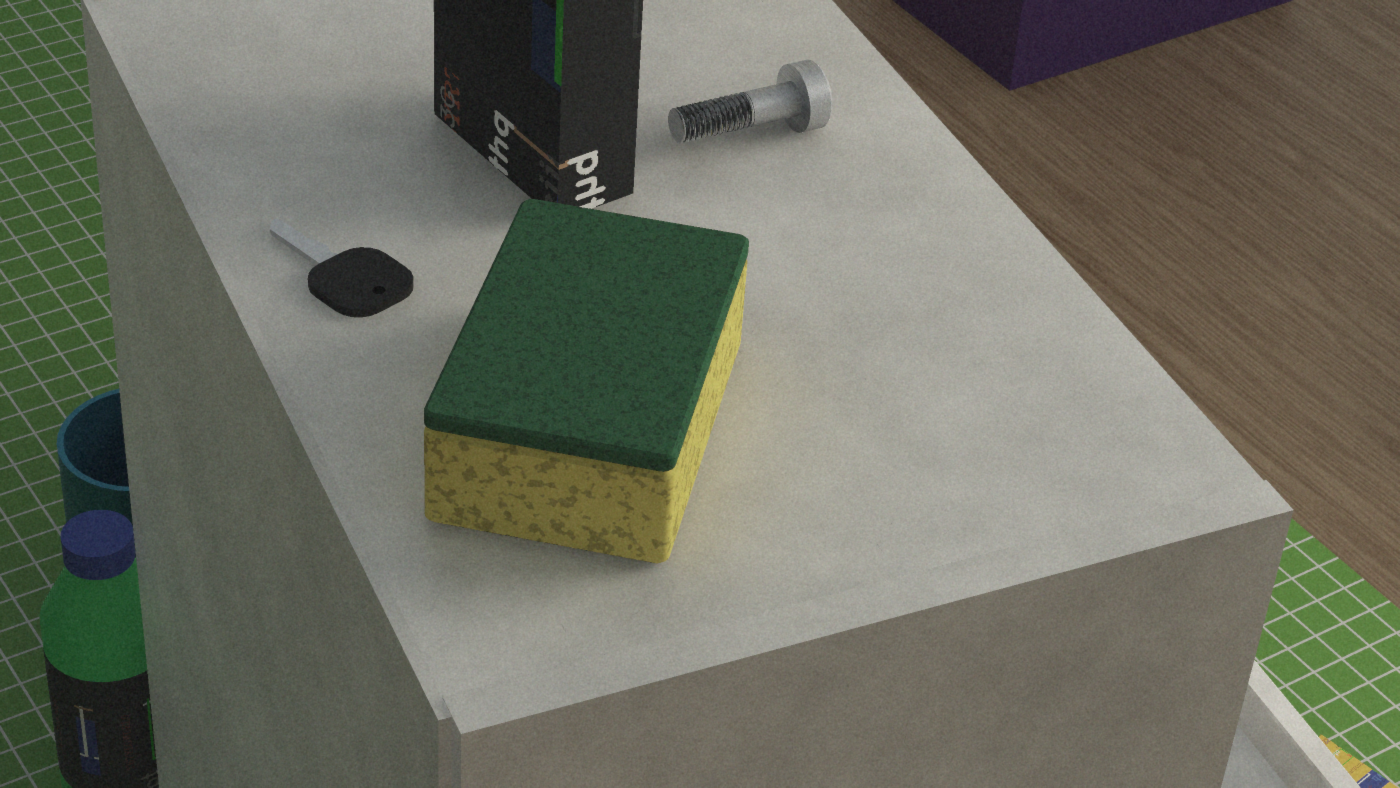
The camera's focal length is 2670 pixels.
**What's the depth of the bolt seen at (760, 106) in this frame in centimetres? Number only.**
85.9

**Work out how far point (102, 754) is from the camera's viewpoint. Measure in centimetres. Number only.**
116.4

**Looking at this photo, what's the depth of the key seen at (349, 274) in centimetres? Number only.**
79.5

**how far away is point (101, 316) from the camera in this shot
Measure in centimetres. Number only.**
147.9

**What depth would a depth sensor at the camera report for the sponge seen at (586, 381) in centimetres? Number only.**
70.4

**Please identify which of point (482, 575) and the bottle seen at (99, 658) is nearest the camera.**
point (482, 575)

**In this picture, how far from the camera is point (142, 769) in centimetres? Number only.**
117.5

